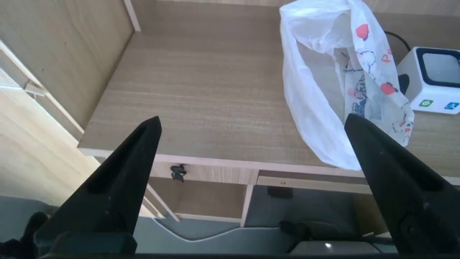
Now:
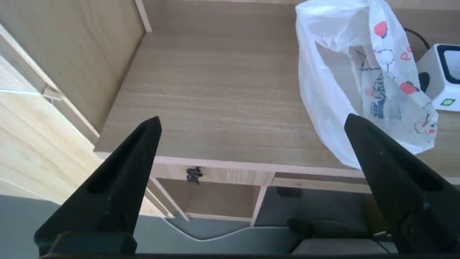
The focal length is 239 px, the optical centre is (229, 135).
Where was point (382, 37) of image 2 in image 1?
[364, 39]
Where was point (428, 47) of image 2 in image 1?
[408, 50]
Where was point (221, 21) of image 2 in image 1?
[210, 22]
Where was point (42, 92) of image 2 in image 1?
[24, 87]
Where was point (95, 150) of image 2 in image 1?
[79, 146]
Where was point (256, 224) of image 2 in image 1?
[246, 225]
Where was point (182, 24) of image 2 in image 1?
[171, 25]
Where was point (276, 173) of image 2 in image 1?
[259, 171]
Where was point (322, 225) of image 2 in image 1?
[311, 226]
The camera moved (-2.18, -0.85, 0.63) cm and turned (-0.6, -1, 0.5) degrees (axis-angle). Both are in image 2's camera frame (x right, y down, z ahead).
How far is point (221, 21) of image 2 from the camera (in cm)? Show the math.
Same point in image 1: (210, 22)
Lens distortion: small
Corrected for the turn = (210, 22) rotated by (0.6, 1, -0.5) degrees = (213, 19)
Shift in x = 213 − 221 = -8 px, too small to triangulate
Depth ≈ 60.6 cm
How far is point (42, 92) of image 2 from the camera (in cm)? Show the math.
Same point in image 1: (24, 87)
Lens distortion: small
Corrected for the turn = (24, 87) rotated by (0.6, 1, -0.5) degrees = (30, 87)
Shift in x = 30 − 42 = -12 px
Pixels from centre = 30 − 229 = -199 px
Depth = (focal length × move right − pixels from centre × move ahead) / shift = (239 × (-2.18) − (-199) × 0.63) / (-12) = (-521.02 − (-125.37)) / (-12) = -395.65 / (-12) = 33.0 cm
